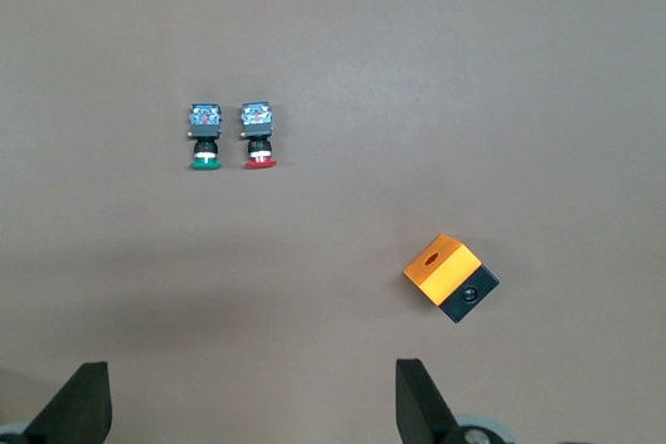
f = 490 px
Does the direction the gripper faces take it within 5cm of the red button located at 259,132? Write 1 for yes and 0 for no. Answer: 0
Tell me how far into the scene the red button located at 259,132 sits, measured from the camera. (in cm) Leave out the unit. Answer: 59.3
